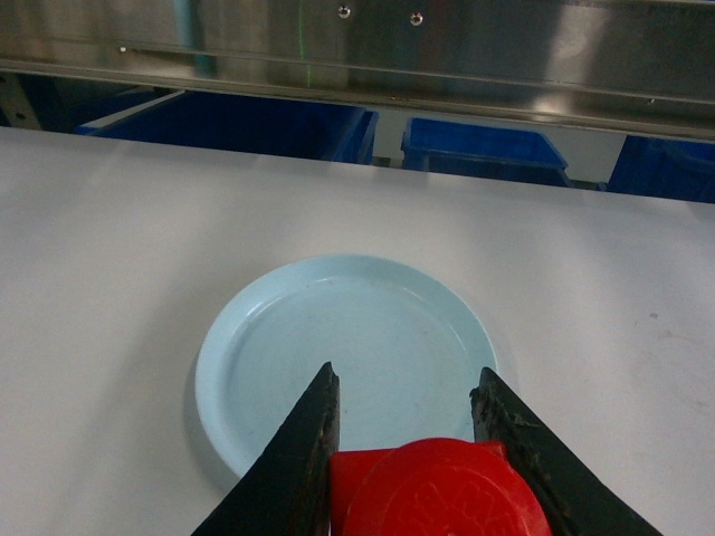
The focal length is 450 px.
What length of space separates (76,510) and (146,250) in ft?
0.661

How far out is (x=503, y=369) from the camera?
0.302 metres

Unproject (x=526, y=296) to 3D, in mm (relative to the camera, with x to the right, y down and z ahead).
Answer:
(129, 15, 353)

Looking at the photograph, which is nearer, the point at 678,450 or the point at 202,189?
the point at 678,450

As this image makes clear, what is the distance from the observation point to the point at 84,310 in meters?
0.318

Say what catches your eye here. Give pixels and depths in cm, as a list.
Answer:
- pale blue plate [348,336]: 30.8 cm
- red block [441,491]: 6.0 cm

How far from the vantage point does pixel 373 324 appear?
0.316 m

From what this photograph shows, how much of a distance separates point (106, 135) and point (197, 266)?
41.7 centimetres

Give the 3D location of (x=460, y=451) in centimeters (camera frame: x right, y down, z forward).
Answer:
(1.4, 2.5, 6.4)

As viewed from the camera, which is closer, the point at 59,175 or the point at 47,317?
the point at 47,317

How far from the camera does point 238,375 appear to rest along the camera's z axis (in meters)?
0.282

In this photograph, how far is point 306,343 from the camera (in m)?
0.302

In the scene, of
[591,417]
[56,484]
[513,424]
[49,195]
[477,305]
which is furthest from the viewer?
[49,195]

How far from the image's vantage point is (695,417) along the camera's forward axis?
0.937ft

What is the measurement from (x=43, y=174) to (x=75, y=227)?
0.104m

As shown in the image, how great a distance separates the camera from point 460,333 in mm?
309

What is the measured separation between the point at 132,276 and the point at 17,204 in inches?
6.30

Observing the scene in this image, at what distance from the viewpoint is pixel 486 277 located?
364 mm
